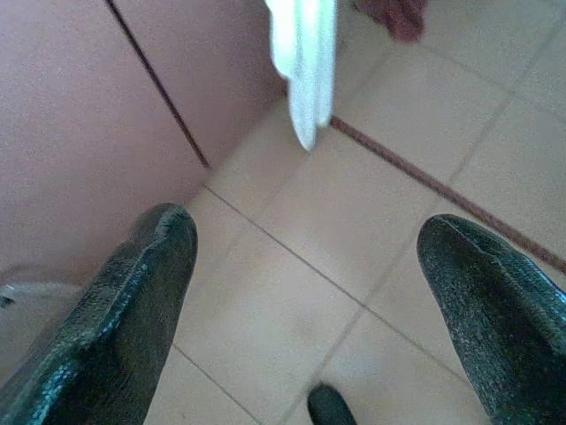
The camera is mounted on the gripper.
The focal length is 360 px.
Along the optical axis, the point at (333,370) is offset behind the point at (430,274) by sixty-one centimetres.
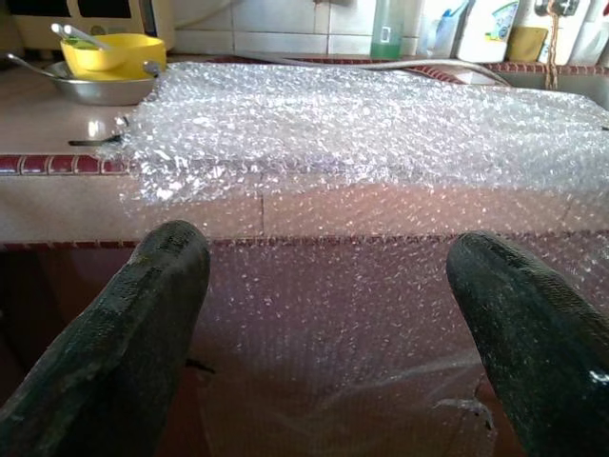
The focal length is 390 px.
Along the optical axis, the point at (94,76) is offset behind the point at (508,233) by six centimetres.
